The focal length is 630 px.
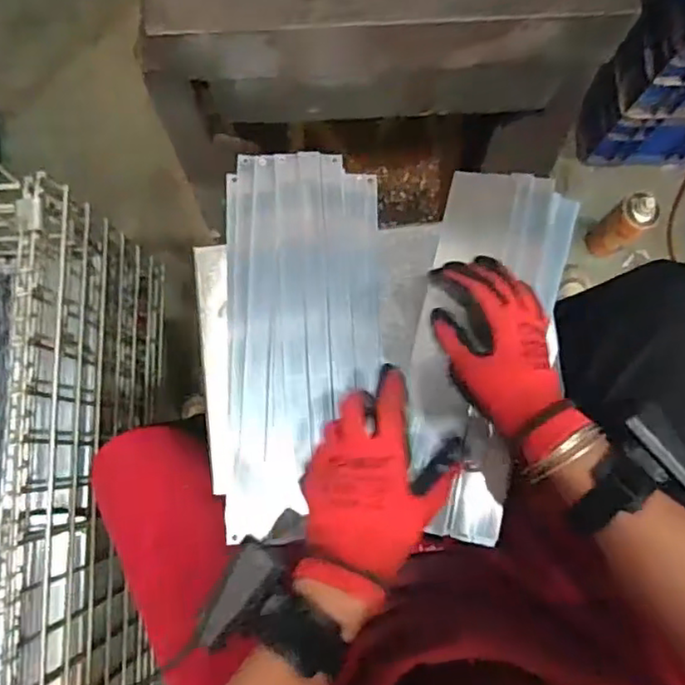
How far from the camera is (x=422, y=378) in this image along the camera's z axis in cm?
56.9

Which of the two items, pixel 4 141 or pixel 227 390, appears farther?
pixel 4 141

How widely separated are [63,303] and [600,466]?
59.5 cm

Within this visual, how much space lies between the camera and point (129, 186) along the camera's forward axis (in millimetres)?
1229

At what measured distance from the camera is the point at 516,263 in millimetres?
575

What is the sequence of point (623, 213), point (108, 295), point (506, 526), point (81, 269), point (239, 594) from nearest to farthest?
point (239, 594)
point (506, 526)
point (81, 269)
point (108, 295)
point (623, 213)

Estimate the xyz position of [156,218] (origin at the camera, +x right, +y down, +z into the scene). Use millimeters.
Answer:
(-351, -232, 1225)

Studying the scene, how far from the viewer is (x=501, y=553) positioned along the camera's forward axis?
0.528 m

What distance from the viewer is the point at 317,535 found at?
430 millimetres

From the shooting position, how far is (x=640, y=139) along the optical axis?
1.073m

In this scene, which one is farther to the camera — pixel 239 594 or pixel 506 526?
pixel 506 526

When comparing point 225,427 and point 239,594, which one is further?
point 225,427

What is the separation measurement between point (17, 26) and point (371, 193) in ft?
3.325

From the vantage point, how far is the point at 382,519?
42.7 cm

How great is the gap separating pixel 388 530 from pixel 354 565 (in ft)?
0.108

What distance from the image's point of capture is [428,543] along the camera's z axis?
54.0 centimetres

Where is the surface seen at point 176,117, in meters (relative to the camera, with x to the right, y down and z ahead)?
(-0.168, -0.227, 0.659)

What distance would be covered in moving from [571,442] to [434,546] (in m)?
0.176

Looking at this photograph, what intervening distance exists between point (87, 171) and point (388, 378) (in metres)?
0.970

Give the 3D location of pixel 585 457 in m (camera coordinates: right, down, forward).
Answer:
(0.162, 0.077, 0.412)

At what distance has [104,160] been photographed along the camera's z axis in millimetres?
1220

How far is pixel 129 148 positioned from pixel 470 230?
855 millimetres

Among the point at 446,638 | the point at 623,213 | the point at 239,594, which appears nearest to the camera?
the point at 239,594
